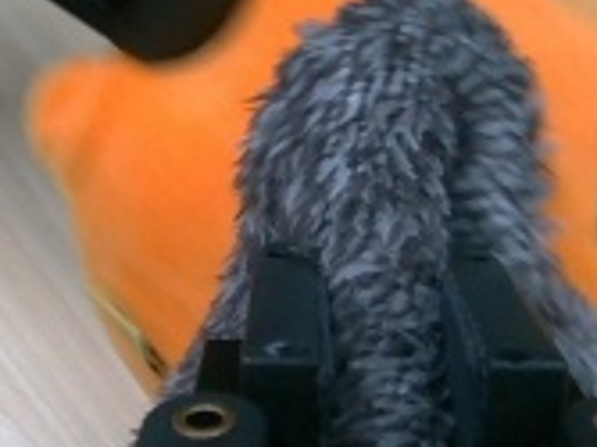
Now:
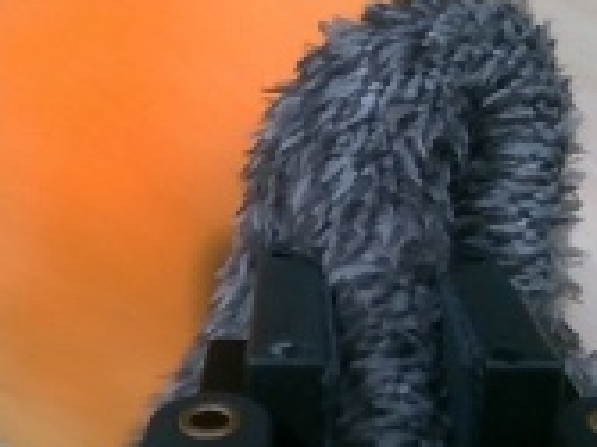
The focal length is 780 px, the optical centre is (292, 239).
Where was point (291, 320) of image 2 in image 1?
on the gripper
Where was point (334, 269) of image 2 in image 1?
moved
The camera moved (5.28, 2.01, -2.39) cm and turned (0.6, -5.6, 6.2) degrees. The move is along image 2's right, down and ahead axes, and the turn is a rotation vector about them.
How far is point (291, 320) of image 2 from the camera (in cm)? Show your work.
Match in image 1: it moves with the camera, so can't triangulate
Depth by eye ≈ 7.9 cm
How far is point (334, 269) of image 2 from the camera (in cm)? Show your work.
Match in image 1: it moved, so can't triangulate
Depth by eye ≈ 9.1 cm
